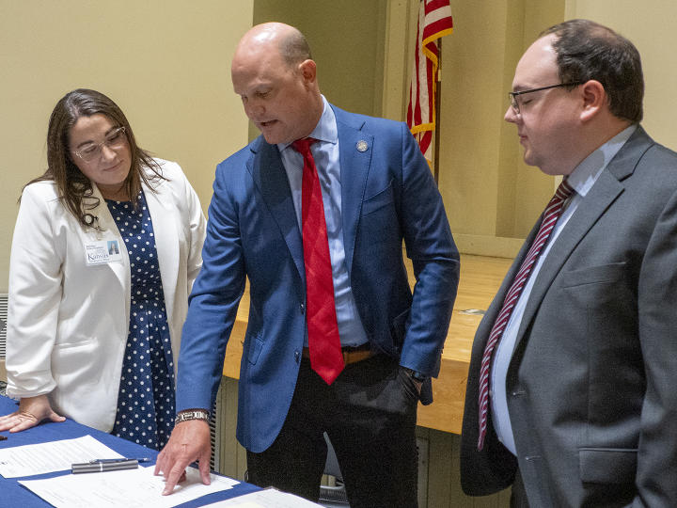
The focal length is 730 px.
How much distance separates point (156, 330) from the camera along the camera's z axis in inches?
77.9

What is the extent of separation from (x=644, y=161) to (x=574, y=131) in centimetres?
12

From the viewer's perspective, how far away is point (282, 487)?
1.62 meters

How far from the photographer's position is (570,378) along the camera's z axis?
105 centimetres

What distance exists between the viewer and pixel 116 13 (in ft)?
15.6

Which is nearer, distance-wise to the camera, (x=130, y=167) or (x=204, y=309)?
(x=204, y=309)

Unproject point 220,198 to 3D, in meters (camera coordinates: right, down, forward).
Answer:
(-0.27, -0.13, 1.65)

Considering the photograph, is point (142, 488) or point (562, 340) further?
point (142, 488)

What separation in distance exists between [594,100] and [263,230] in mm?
761

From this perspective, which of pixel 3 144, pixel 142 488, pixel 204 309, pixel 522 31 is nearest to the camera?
pixel 142 488

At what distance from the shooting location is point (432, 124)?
5.91m

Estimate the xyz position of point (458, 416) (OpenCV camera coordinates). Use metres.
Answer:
(0.35, 0.47, 2.14)

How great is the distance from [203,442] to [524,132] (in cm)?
80

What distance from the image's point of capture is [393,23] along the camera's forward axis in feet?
23.1

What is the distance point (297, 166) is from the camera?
5.31 feet

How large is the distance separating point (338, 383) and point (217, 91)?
4098 millimetres

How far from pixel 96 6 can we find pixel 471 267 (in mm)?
3144

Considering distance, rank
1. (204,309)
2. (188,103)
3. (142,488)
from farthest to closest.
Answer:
(188,103)
(204,309)
(142,488)

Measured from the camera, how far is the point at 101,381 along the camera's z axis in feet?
6.23

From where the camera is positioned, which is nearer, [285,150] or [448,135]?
[285,150]

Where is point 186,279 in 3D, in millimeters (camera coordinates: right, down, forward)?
(-434, 74, 2066)

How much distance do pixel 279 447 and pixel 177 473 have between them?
359 millimetres

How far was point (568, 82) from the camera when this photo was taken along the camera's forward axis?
1113 millimetres
